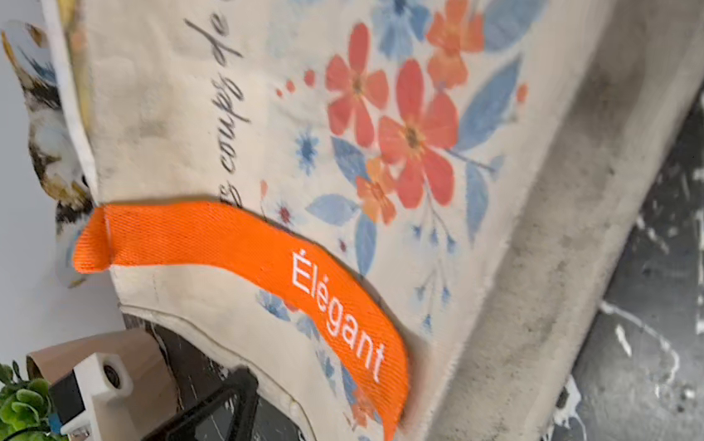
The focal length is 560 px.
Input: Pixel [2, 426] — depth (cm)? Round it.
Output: 46
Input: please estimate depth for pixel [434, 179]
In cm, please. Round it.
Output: 23
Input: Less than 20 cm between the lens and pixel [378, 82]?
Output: Nope
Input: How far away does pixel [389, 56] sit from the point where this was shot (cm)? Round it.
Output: 23
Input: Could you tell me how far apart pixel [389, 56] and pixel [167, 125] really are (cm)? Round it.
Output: 17
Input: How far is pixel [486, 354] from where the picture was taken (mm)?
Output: 240
